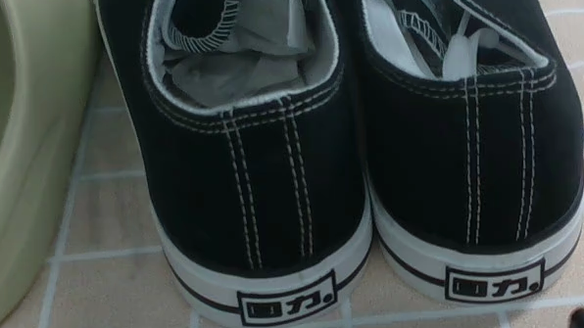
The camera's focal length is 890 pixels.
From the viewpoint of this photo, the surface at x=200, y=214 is 253 mm away.
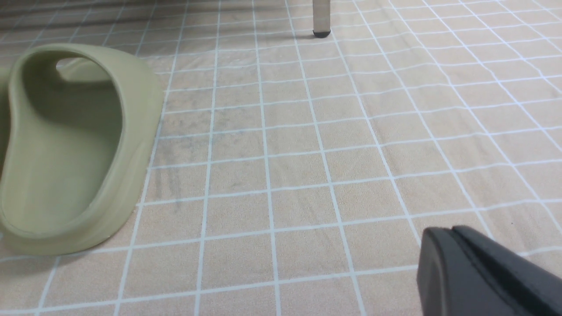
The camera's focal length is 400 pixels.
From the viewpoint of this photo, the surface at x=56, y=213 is 275 mm away.
